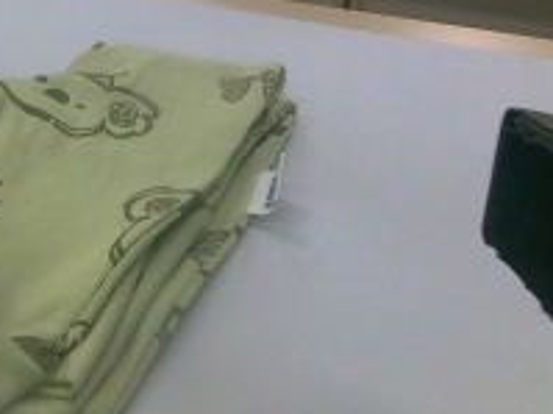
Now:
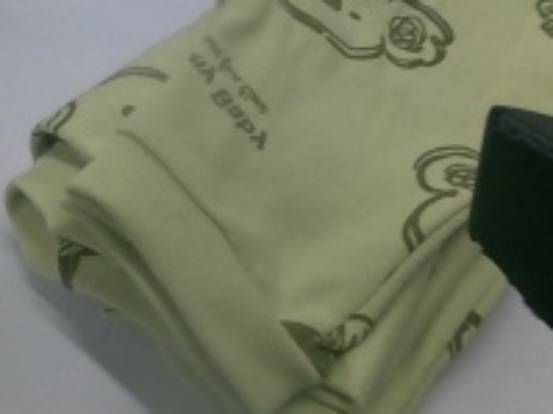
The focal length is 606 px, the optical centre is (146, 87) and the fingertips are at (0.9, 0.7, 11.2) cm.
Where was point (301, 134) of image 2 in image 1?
[31, 198]
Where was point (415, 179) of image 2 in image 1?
[123, 214]
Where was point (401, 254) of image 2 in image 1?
[108, 268]
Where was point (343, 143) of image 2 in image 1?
[67, 199]
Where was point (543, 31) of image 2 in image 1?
[223, 99]
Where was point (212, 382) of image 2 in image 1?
out of view
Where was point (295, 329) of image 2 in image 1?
[23, 341]
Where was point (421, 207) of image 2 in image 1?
[123, 232]
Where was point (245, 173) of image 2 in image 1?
out of view
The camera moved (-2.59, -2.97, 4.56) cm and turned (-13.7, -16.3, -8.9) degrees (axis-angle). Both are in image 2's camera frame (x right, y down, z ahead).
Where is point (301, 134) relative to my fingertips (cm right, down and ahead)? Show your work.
Same point in image 1: (31, 198)
Lens distortion: small
With the camera's turn undone = (31, 198) rotated by (13.7, 16.3, 8.9) degrees = (201, 46)
Disparity in x = 201 − 301 = -100 px
Pixels from centre = 201 − 146 = 55 px
Depth = (focal length × move right − pixels from centre × move ahead) ÷ disparity = (606 × (-2.59) − 55 × 4.56) ÷ (-100) = (-1569.54 − 250.8) ÷ (-100) = -1820.34 ÷ (-100) = 18.2 cm
Right of the camera = (x − centre x) × depth ÷ focal length = (301 − 146) × 18.2 ÷ 606 = 4.7 cm
Down from the camera = (y − centre y) × depth ÷ focal length = (134 − 87) × 18.2 ÷ 606 = 1.4 cm
From the fingertips = (right, down, depth) − fingertips = (4.7, 1.4, 18.2) − (0.9, 0.7, 11.2) = (3.8, 0.7, 7.0) cm
Between the fingers? no
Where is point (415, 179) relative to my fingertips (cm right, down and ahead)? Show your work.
Same point in image 1: (123, 214)
Lens distortion: small
With the camera's turn undone = (123, 214) rotated by (13.7, 16.3, 8.9) degrees = (289, 77)
Disparity in x = 289 − 415 = -126 px
Pixels from centre = 289 − 146 = 143 px
Depth = (focal length × move right − pixels from centre × move ahead) ÷ disparity = (606 × (-2.59) − 143 × 4.56) ÷ (-126) = (-1569.54 − 652.08) ÷ (-126) = -2221.62 ÷ (-126) = 17.6 cm
Right of the camera = (x − centre x) × depth ÷ focal length = (415 − 146) × 17.6 ÷ 606 = 7.8 cm
Down from the camera = (y − centre y) × depth ÷ focal length = (179 − 87) × 17.6 ÷ 606 = 2.7 cm
From the fingertips = (right, down, depth) − fingertips = (7.8, 2.7, 17.6) − (0.9, 0.7, 11.2) = (6.9, 2.0, 6.4) cm
Between the fingers? no
